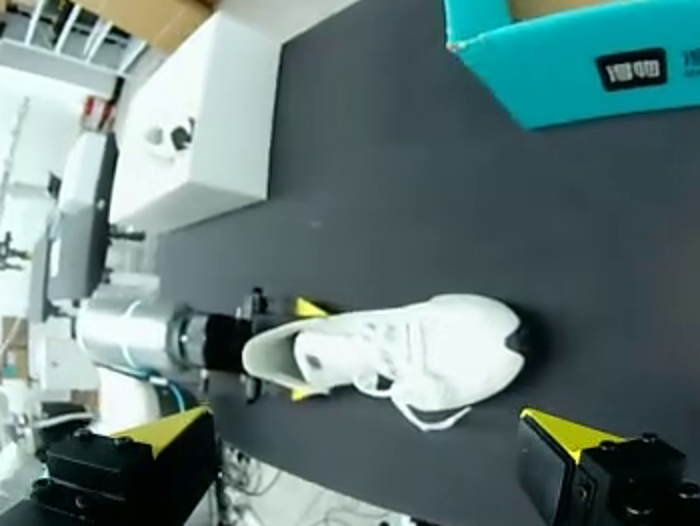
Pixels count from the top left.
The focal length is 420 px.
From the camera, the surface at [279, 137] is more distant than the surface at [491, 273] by 0.258 metres.
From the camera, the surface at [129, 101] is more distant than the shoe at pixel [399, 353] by 3.555 metres.
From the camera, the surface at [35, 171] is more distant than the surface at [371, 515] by 2.196 metres.
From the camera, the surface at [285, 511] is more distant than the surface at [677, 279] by 1.353 metres.
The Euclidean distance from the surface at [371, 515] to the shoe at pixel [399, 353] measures 1.274 metres.
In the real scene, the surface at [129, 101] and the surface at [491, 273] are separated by 4.696 metres, point to point.
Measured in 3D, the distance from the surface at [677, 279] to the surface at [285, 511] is 1.820 metres.
